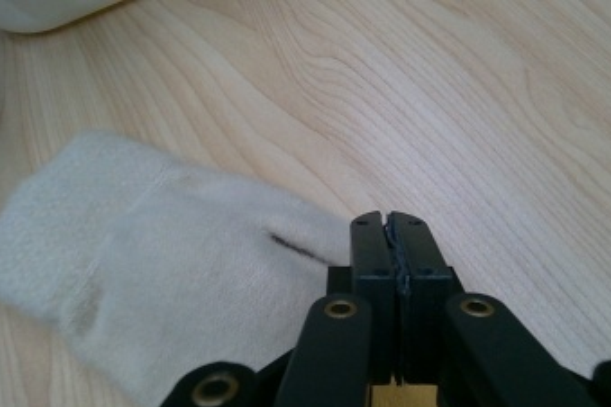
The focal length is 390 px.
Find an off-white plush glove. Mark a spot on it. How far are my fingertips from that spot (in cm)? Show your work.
Where the fingertips would meet: pixel (383, 238), depth ≈ 11.2 cm
Off-white plush glove: pixel (146, 249), depth ≈ 13.5 cm
Ahead = object depth - fingertip depth = 13.5 - 11.2 = 2.3 cm
Right of the fingertips ≈ -8.0 cm
Down from the fingertips ≈ 0.5 cm
Total distance = √(ahead² + right² + down²) = √(2.3² + (-8.0)² + 0.5²) = 8.3 cm
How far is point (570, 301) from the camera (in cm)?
13.9
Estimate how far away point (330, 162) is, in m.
0.17
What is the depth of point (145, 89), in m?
0.19
